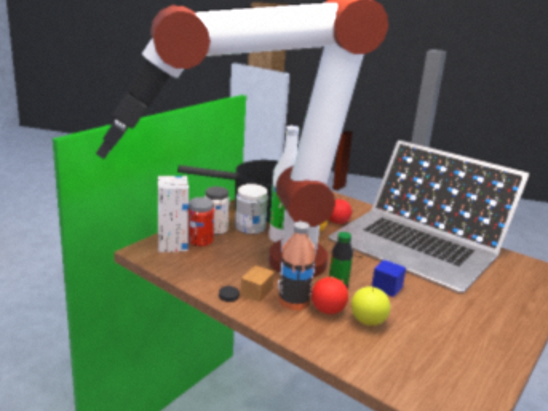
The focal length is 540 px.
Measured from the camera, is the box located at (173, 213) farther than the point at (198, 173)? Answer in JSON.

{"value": false}

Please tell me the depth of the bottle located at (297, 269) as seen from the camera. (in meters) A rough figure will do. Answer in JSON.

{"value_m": 1.1}

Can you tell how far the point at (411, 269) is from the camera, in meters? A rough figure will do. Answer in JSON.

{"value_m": 1.3}

